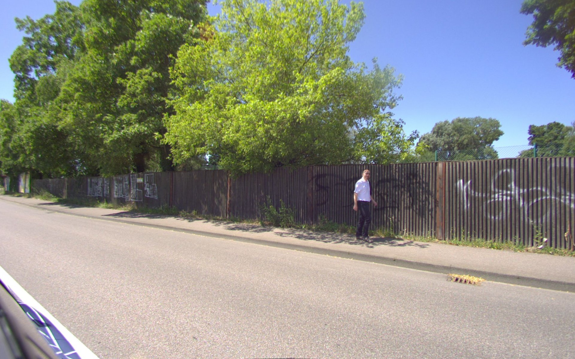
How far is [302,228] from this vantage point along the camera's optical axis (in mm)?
9736

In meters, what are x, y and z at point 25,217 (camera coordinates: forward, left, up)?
(14.87, 12.80, -1.91)

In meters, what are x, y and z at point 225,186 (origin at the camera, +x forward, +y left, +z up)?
(12.65, 2.46, -0.34)

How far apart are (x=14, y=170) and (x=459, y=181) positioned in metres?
40.6

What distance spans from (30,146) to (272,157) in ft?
58.7

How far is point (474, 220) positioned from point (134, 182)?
16117 mm

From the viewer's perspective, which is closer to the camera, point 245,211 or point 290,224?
point 290,224

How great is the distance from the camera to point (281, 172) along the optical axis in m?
10.9

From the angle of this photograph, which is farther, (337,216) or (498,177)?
(337,216)

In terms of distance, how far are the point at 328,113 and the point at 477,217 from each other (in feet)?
16.9

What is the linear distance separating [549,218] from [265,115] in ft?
23.5

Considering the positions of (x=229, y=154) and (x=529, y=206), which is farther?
(x=229, y=154)

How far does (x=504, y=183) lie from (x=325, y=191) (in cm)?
476

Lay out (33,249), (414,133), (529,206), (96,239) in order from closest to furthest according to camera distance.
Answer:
(529,206)
(33,249)
(96,239)
(414,133)

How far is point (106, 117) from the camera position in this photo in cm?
1445

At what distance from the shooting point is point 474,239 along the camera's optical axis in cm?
727

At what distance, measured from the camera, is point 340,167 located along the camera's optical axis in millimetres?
9501

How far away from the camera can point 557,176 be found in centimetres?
653

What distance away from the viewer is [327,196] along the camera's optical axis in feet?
32.0

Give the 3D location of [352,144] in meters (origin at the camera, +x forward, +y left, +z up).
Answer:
(9.42, -2.19, 1.04)

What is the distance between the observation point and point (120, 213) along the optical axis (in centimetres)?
1565

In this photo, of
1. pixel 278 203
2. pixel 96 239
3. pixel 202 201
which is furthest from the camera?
pixel 202 201

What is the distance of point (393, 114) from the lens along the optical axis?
9958 mm
